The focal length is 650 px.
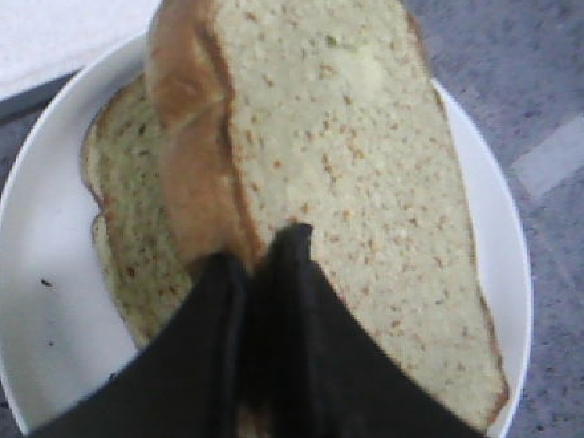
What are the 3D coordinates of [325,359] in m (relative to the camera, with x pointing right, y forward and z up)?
(0.004, 0.086, -0.018)

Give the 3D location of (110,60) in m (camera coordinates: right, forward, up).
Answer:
(-0.057, 0.200, 0.050)

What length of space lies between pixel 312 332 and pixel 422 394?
0.060 feet

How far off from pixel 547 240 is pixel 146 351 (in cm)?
22.6

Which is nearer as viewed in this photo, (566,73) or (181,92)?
(181,92)

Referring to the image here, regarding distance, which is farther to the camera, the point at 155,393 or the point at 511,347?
the point at 511,347

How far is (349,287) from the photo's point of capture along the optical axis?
0.145 m

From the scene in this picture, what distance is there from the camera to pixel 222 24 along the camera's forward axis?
4.95 inches

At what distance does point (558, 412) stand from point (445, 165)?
13.0 cm

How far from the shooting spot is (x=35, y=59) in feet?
0.679

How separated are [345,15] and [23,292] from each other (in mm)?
121

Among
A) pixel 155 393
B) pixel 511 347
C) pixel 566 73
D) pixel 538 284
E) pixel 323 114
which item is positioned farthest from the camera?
pixel 566 73

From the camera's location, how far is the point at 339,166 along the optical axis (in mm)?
147

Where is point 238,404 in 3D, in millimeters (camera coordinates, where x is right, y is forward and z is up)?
(-8, 103, -28)

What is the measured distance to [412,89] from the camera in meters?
0.176

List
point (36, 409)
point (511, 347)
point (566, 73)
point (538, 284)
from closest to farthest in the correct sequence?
point (36, 409) → point (511, 347) → point (538, 284) → point (566, 73)

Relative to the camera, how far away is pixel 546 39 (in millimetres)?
301

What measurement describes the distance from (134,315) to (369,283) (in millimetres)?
76

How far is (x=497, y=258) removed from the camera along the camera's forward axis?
0.248 metres

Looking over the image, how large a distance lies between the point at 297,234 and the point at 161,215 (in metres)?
0.076

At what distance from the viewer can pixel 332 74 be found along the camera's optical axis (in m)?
0.150

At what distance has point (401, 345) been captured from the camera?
0.517ft

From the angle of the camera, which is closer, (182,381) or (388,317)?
(182,381)
